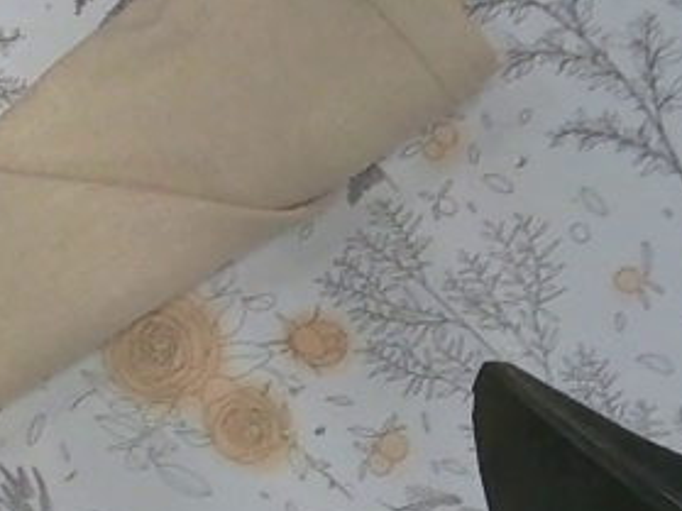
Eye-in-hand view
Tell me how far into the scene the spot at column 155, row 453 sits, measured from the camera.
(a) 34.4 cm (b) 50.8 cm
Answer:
a
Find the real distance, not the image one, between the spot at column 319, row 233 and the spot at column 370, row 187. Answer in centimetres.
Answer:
2.4 cm
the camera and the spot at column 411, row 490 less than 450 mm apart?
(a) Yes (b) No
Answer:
a
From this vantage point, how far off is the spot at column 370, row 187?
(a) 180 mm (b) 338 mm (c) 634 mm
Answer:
b
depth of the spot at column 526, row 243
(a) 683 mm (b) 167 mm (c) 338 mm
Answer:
c
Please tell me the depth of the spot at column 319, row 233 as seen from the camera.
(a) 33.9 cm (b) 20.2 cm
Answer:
a
